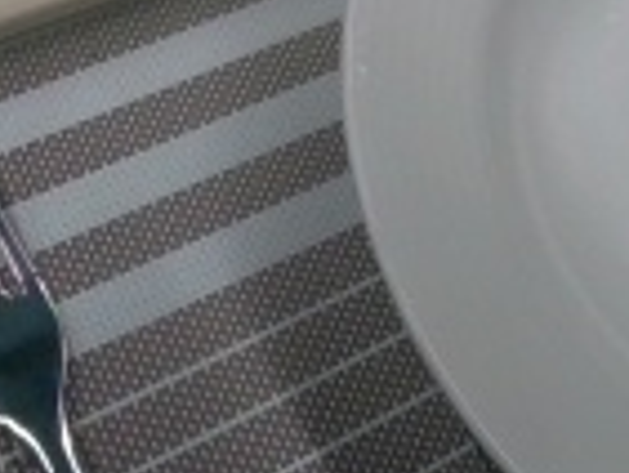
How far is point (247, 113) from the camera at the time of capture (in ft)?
0.694

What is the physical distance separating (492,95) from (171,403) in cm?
8.8

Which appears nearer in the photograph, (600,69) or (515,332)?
(515,332)

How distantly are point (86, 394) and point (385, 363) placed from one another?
0.059m

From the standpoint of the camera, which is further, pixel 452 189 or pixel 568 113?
pixel 568 113

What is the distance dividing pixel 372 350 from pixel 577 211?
0.054 meters

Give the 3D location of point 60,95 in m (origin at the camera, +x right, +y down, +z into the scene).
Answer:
(-0.055, -0.030, 0.206)

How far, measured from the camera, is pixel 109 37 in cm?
21.3

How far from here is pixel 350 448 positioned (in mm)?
191

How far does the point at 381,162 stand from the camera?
176mm

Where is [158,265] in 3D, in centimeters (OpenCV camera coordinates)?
(-3.2, 0.6, 19.7)

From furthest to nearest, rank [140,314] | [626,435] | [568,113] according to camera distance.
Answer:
[568,113], [140,314], [626,435]

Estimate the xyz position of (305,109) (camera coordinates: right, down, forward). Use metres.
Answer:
(-0.002, -0.028, 0.214)

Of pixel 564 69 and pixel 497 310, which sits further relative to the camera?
pixel 564 69

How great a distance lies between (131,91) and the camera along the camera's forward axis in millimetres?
209

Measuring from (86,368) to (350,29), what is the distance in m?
0.082

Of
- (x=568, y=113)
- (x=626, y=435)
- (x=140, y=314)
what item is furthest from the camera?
(x=568, y=113)

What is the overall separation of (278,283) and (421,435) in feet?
0.136

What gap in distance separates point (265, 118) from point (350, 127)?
0.135 feet

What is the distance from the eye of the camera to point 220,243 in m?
0.201

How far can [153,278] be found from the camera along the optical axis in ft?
0.643

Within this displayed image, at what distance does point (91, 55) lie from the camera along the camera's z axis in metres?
0.211

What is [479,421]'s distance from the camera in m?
0.161
